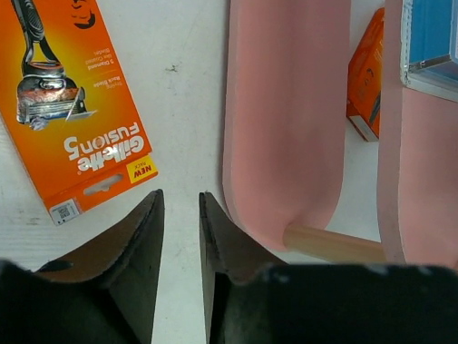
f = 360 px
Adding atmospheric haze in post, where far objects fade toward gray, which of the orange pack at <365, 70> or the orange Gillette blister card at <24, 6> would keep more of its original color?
The orange Gillette blister card
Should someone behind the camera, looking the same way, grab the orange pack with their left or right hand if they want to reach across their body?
Left
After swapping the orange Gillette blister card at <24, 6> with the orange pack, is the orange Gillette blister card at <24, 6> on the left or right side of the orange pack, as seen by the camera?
Right
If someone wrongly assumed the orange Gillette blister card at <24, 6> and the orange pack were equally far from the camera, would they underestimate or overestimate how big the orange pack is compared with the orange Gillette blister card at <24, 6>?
Underestimate
